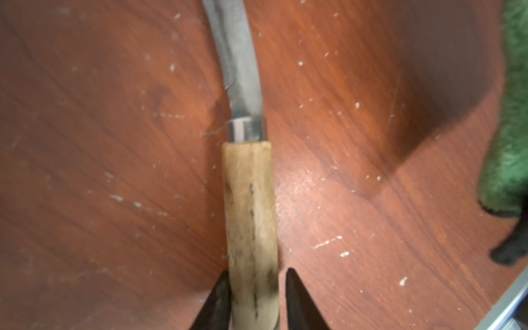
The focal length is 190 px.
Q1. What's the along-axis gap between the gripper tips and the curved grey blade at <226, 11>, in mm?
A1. 28 millimetres

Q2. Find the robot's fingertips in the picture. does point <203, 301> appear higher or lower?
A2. Lower

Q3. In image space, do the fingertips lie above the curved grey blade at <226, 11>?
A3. No

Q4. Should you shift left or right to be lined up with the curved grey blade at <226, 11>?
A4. Left

